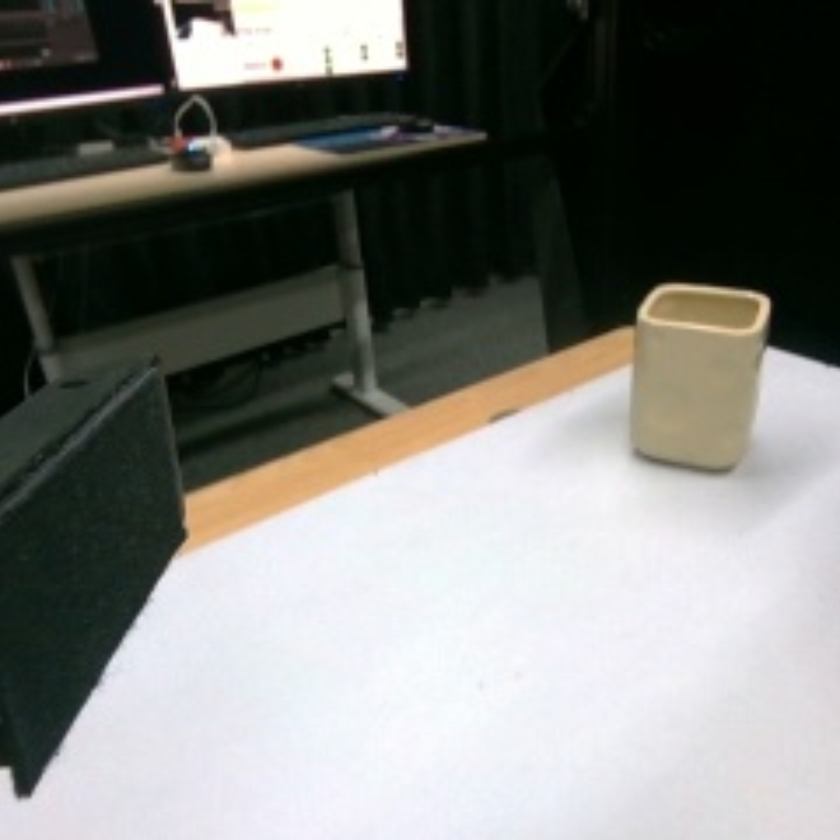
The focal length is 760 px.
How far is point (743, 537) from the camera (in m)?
0.463
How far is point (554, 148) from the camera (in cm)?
147.3
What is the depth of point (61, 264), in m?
1.805
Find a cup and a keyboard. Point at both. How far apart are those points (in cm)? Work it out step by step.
Cup: pixel (670, 376), depth: about 50.6 cm
Keyboard: pixel (22, 173), depth: about 128.3 cm
Offset across the image: about 96.8 cm
Depth offset = 128.3 - 50.6 = 77.7 cm
Total distance = sqrt(offset across the image^2 + depth offset^2) = sqrt(96.8^2 + 77.7^2) = 124.1 cm
